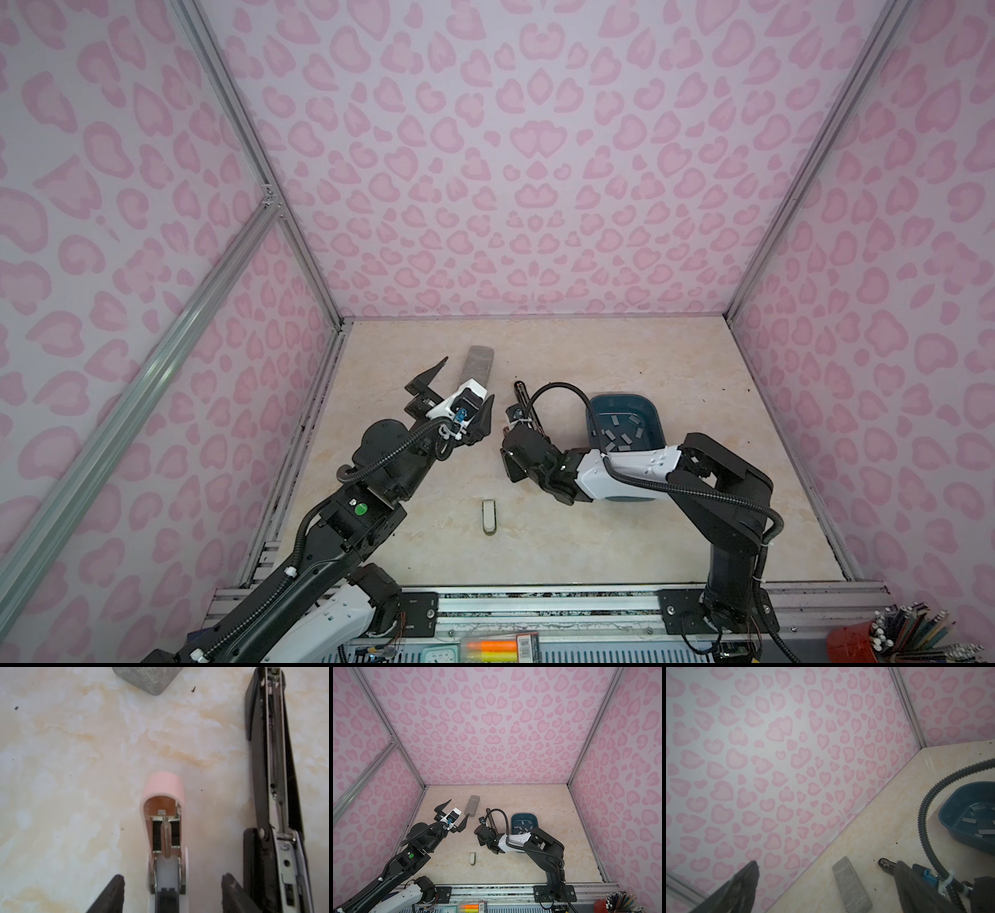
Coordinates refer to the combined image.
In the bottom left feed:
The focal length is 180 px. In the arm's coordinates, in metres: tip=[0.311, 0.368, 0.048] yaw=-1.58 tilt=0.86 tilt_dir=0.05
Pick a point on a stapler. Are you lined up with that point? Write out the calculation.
Stapler: pixel (273, 760)
Going straight down, the gripper lands at: (171, 881)
Gap right in the image ≈ 0.076 m
Gap up in the image ≈ 0.075 m
Image right, in the arm's axes = (cos(yaw), sin(yaw)) = (cos(-1.58), sin(-1.58)) = (-0.009, -1.000)
Image up, in the arm's axes = (-sin(yaw), cos(yaw)) = (1.000, -0.009)
Move = gap right × image right + gap up × image up = 0.076 × (-0.009, -1.000) + 0.075 × (1.000, -0.009) = (0.074, -0.077) m
New position = tip + move = (0.311, 0.368) + (0.074, -0.077) = (0.385, 0.291) m
Length of the move = √(0.074² + (-0.077)²) = 0.107 m
Lined up (within 0.02 m)? 0.107 ≥ 0.02, so no
